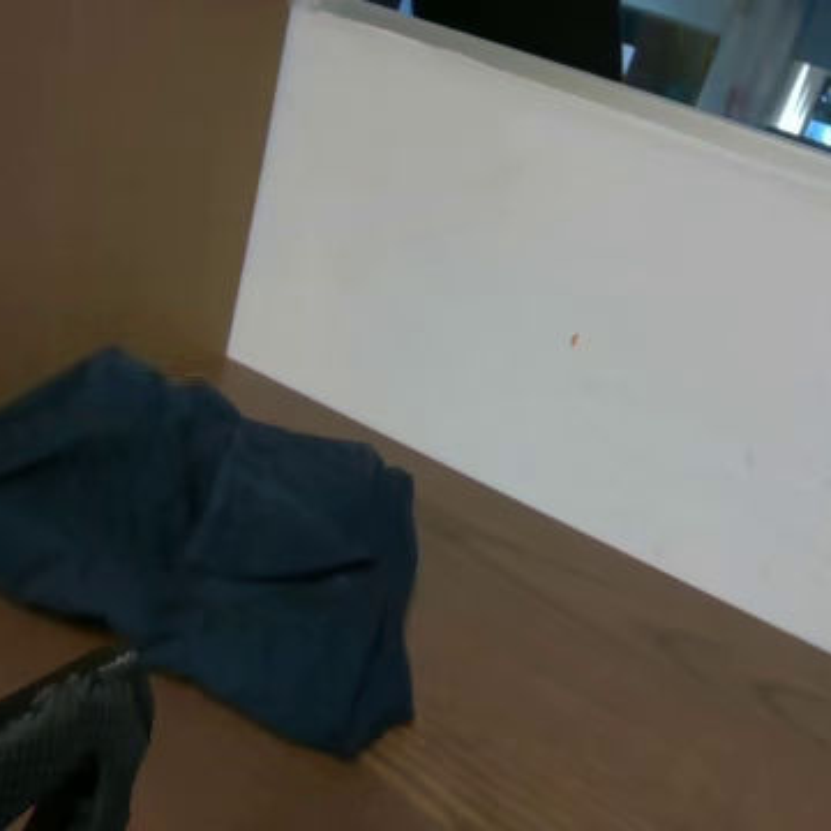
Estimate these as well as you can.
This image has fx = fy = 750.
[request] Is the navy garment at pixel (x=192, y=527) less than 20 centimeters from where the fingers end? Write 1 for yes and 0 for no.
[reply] 0
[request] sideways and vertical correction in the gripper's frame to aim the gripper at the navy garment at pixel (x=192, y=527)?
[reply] left by 19.5 centimeters, down by 19.5 centimeters
